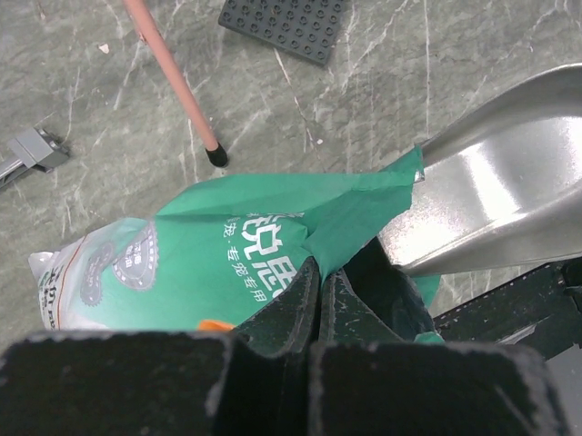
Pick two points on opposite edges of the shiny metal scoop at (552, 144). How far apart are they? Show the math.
Actual size ≈ 8.0 cm
Opposite edges: (544, 72), (566, 257)
Size in pixels = √((566 − 544)² + (257 − 72)²) = 186 px
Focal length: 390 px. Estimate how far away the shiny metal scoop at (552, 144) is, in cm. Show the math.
Distance from the camera = focal length × actual size / size in pixels = 390 × 8.0 / 186 = 16.8 cm
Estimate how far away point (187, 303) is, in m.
0.188
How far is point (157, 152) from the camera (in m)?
0.437
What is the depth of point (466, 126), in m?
0.182
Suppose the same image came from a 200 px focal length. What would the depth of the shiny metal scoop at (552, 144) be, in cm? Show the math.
Distance from the camera = focal length × actual size / size in pixels = 200 × 8.0 / 186 = 8.6 cm
